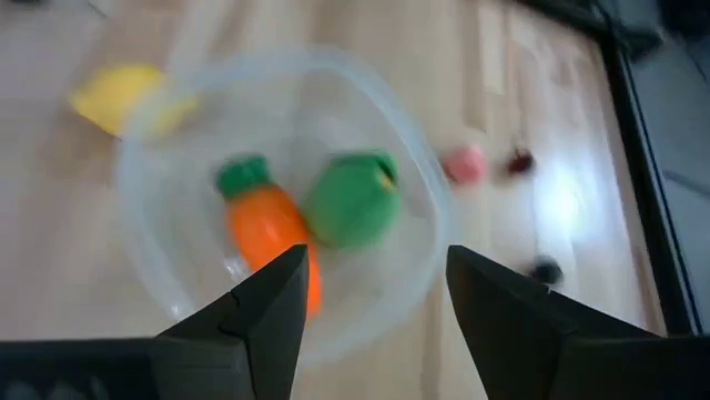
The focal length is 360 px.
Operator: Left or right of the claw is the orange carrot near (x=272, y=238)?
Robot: left
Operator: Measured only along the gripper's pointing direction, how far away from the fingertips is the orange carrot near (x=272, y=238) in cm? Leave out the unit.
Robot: 7.7
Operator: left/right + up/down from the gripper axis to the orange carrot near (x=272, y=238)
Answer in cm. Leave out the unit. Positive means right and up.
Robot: (-5.4, -3.2)
